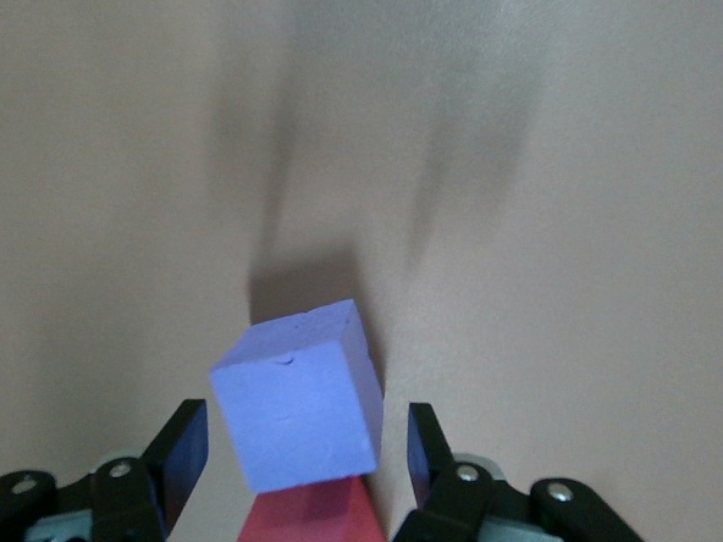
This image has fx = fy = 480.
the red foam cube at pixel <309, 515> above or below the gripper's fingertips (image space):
below
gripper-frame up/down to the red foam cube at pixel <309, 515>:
73 mm down
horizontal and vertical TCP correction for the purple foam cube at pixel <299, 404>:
5 mm left, then 0 mm up
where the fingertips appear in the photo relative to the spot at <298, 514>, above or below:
above
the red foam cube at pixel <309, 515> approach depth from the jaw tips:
66 mm
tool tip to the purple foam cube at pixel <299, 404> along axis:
28 mm
